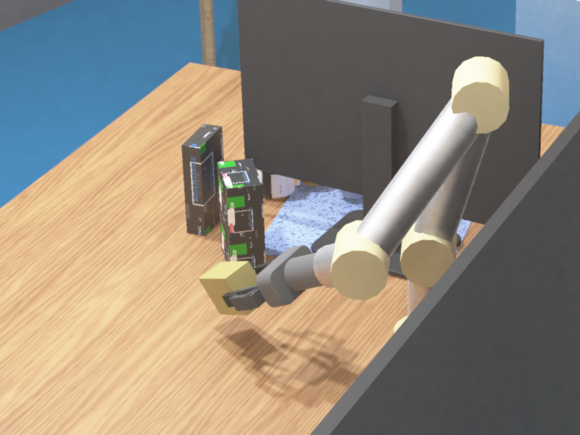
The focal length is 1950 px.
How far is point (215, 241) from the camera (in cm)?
337.6
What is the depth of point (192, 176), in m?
3.344
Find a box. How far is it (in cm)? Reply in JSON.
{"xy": [202, 178], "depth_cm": 334.1}
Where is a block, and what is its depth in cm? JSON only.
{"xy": [228, 283], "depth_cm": 298.9}
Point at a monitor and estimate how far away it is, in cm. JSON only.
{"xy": [374, 98], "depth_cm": 320.1}
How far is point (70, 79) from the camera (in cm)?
571.1
